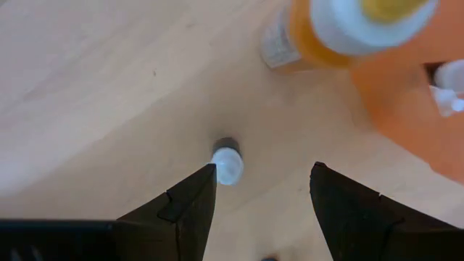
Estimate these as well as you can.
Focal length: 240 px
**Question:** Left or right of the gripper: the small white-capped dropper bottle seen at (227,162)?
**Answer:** Left.

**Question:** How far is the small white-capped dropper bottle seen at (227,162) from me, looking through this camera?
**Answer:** Roughly 13.5 centimetres.

